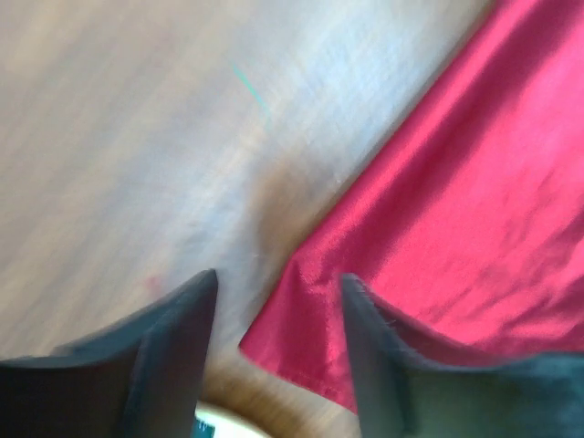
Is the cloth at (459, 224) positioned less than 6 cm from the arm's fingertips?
no
